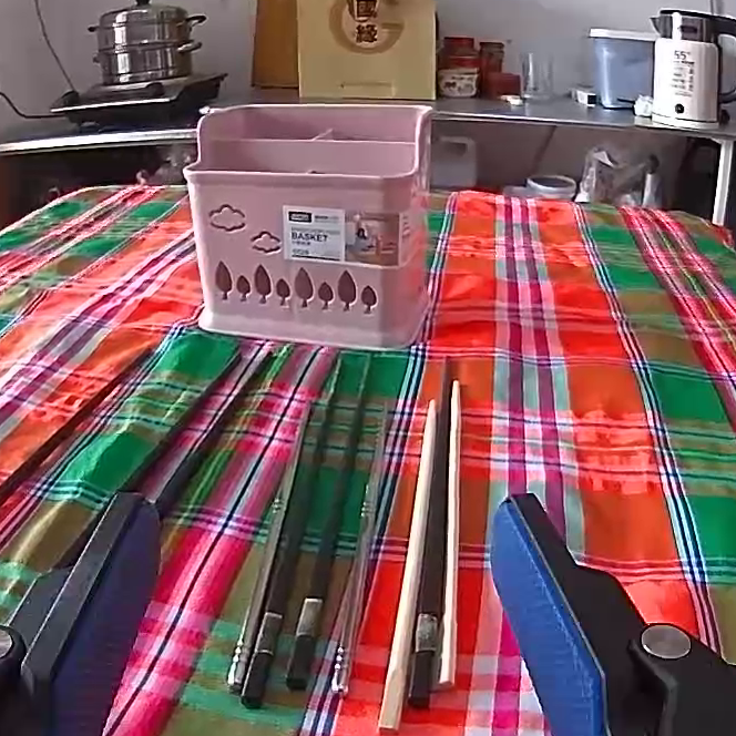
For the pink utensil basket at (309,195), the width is 15 cm.
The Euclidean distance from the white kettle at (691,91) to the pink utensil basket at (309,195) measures 112 cm.
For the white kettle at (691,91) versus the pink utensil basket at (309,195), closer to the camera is the pink utensil basket.
